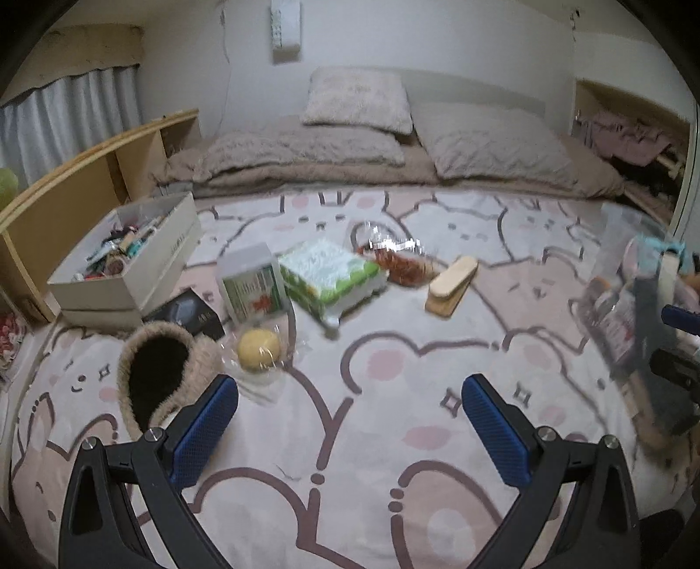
Input: From the camera, how far is the black packet located at column 188, row 313 in inches?
Output: roughly 13.3 in
Input: From the camera, how far is the wooden brush located at column 453, row 285 in inches?
Output: roughly 15.5 in
Input: From the camera, how far is the small green-and-white box located at column 254, row 291 in inches?
Output: roughly 14.0 in
Input: From the camera, how far is the green tissue pack located at column 333, row 276 in inches?
Output: roughly 14.4 in
Input: From the camera, how far is the white box located at column 127, row 267 in inches?
Output: roughly 11.8 in
Input: From the camera, how far is the wrapped yellow ball located at column 258, row 345 in inches?
Output: roughly 12.5 in
Input: Tell me: the fluffy beige pouch located at column 158, row 372 or the spot at pixel column 287, row 249, which is nearer the camera?
Output: the fluffy beige pouch located at column 158, row 372
Input: Compare the spot at pixel column 336, row 396 with the spot at pixel column 191, row 156: which one is closer to the camera?
Output: the spot at pixel column 336, row 396
